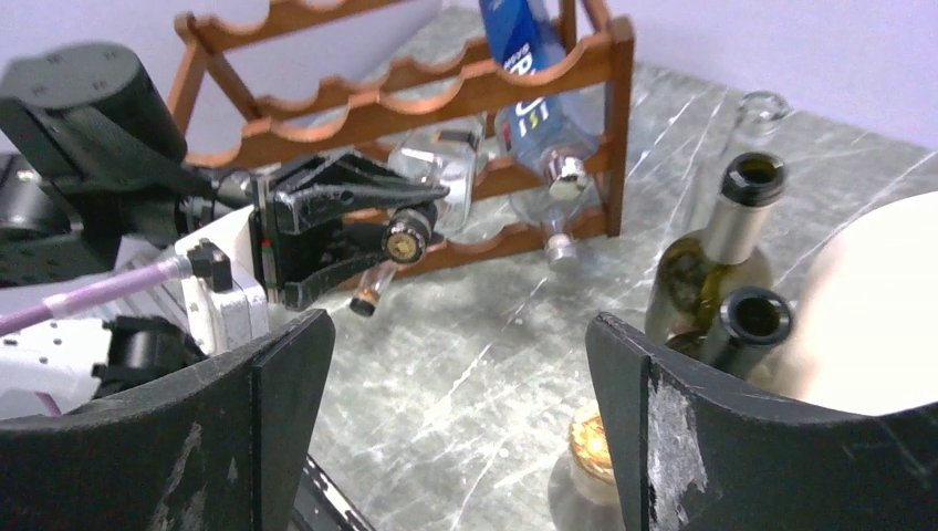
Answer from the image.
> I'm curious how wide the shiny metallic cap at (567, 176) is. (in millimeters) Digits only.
35
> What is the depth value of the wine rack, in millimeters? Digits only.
374
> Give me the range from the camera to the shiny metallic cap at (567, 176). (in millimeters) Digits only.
404
